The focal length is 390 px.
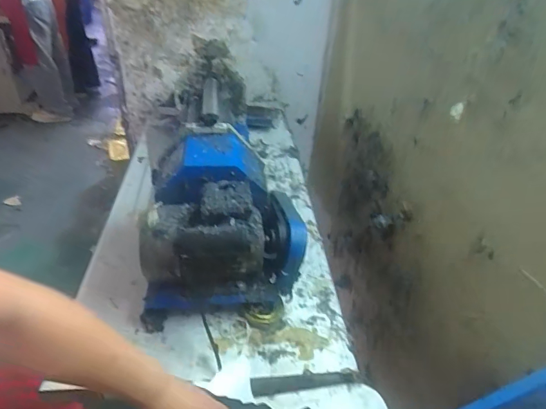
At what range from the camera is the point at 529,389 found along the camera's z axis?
48.9 cm

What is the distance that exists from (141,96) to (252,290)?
108.5 centimetres

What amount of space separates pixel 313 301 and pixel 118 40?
1.222m

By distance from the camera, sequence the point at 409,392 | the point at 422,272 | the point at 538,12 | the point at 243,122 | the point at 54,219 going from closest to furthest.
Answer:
the point at 538,12
the point at 422,272
the point at 409,392
the point at 243,122
the point at 54,219

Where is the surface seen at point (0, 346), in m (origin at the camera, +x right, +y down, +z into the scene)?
(-0.235, 0.123, 0.340)

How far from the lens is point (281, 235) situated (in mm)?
715

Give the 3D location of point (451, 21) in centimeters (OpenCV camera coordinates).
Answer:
(35.8, -36.9, 79.4)

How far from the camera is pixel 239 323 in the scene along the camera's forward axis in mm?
725

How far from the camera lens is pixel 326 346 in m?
0.694

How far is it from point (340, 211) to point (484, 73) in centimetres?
72.2

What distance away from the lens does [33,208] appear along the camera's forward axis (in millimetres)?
2093

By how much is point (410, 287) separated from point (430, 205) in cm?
23.4

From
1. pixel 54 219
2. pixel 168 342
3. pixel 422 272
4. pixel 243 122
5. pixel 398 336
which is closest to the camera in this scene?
pixel 168 342

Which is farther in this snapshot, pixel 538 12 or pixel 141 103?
pixel 141 103

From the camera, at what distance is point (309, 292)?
2.597 feet

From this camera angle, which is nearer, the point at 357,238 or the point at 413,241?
the point at 413,241

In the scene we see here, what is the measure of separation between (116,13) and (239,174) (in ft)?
3.291

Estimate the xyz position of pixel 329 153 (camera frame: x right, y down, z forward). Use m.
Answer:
(0.203, -0.185, 1.424)

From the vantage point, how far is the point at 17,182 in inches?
91.29

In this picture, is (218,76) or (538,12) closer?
(538,12)

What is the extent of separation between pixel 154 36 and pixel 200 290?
110.2 cm

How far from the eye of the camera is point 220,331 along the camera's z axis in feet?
2.347

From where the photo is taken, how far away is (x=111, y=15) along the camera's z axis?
4.582 feet
